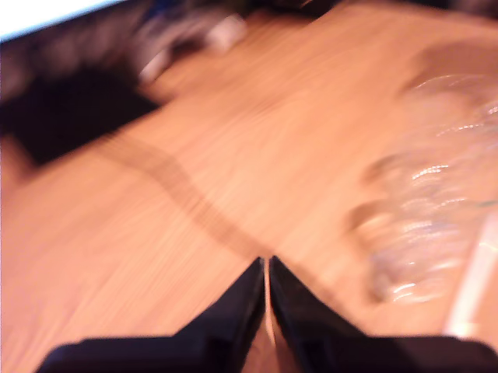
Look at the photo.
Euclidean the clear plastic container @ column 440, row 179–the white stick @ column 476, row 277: 10.2cm
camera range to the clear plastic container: 33.2cm
